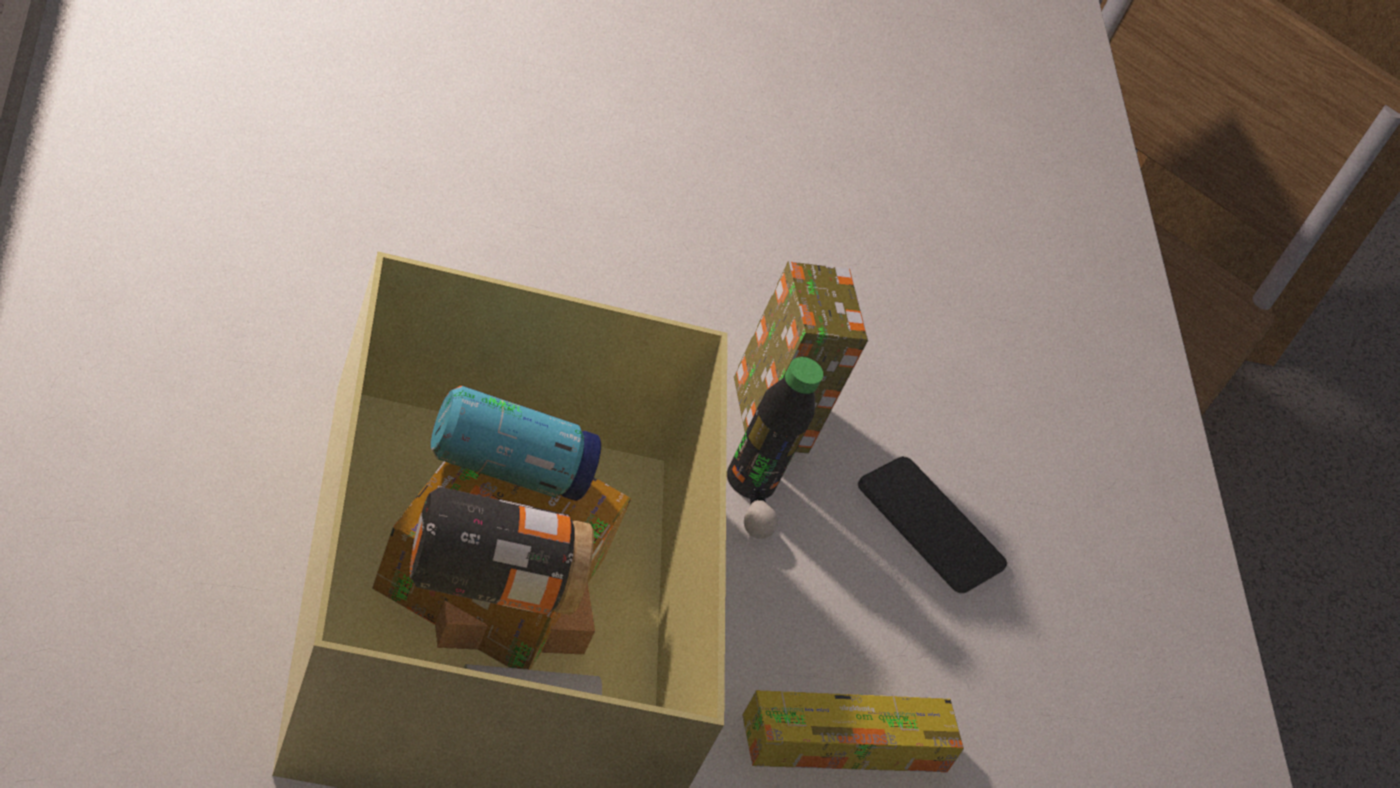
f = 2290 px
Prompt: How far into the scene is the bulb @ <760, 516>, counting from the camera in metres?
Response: 2.00 metres

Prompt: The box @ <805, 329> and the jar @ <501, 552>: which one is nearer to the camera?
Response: the jar

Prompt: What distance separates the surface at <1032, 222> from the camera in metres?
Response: 2.44 metres

